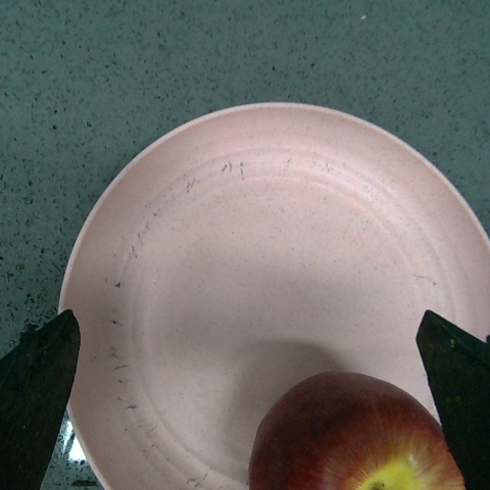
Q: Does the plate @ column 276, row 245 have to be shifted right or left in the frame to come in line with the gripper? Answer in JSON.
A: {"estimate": "left"}
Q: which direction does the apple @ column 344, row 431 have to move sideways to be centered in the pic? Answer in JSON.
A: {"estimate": "left"}
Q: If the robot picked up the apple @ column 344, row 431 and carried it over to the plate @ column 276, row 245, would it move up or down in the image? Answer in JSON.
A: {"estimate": "up"}
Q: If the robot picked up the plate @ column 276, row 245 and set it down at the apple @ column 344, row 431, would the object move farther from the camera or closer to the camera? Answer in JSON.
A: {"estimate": "closer"}
